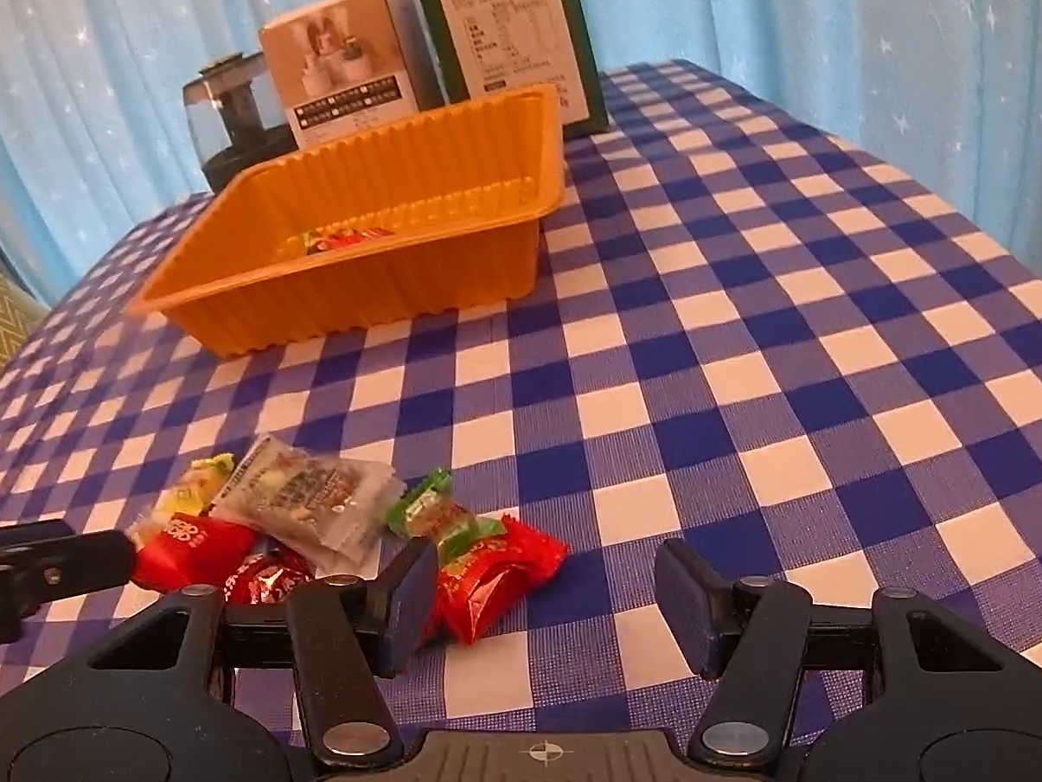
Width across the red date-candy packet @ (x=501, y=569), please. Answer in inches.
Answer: 0.9 in.
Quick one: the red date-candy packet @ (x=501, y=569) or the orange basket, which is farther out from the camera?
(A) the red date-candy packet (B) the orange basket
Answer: (B)
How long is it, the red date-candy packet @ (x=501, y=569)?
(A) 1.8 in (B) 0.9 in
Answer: (A)
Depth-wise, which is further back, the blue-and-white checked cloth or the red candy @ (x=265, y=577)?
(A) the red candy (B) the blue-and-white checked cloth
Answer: (B)
